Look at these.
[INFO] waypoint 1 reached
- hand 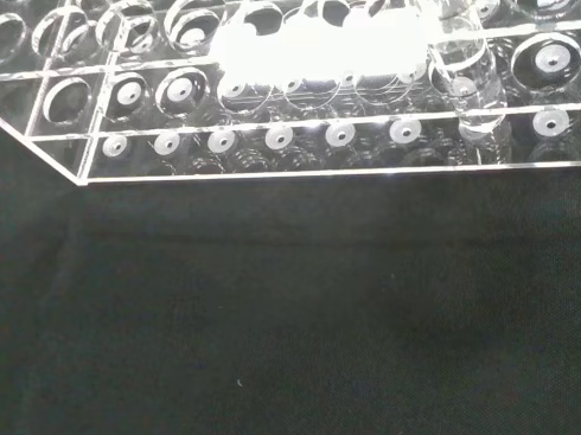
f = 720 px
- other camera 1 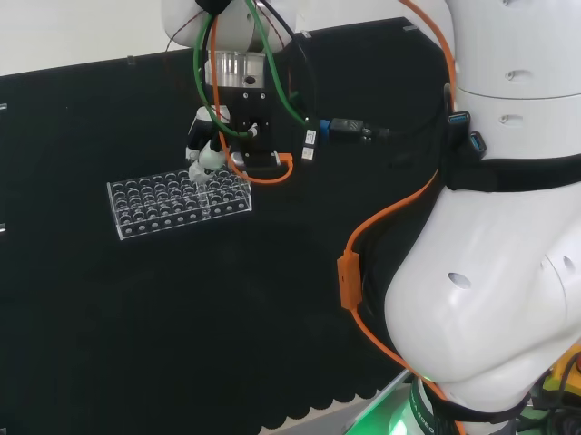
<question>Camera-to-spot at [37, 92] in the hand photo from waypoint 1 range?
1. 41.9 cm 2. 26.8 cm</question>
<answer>2</answer>
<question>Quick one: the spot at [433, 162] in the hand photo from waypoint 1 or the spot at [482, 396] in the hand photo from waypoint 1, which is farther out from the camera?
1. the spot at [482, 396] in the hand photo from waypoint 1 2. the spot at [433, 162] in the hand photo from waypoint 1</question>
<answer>2</answer>
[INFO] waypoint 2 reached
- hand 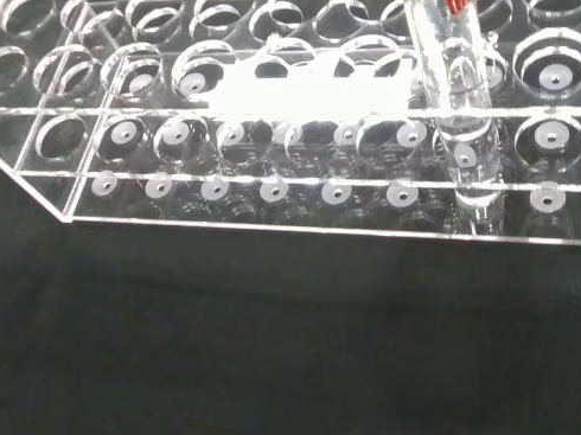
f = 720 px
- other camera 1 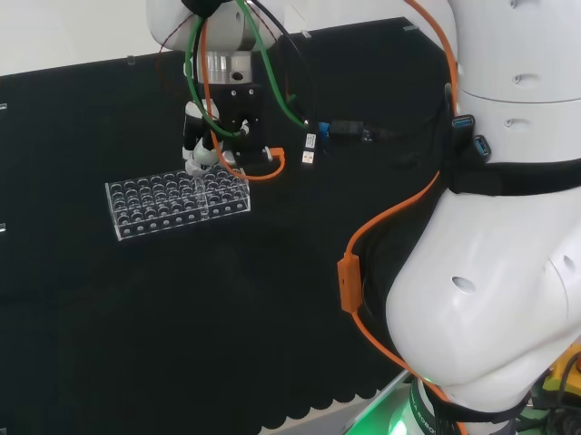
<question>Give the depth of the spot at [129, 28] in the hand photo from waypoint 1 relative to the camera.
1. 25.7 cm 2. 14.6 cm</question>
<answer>1</answer>
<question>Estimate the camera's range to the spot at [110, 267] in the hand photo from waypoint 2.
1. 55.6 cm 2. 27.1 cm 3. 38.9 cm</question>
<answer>2</answer>
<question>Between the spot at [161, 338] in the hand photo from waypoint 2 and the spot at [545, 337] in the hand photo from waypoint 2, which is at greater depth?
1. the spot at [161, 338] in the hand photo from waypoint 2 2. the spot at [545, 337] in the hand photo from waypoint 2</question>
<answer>1</answer>
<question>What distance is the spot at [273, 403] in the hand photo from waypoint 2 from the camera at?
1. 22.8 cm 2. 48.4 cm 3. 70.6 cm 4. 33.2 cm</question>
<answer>1</answer>
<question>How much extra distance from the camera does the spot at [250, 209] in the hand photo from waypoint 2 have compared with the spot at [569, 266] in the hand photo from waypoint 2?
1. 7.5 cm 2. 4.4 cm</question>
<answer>2</answer>
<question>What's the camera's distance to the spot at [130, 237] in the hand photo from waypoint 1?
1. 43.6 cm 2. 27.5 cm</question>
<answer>2</answer>
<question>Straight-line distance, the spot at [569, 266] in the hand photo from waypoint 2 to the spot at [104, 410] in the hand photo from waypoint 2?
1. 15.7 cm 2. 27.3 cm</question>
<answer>1</answer>
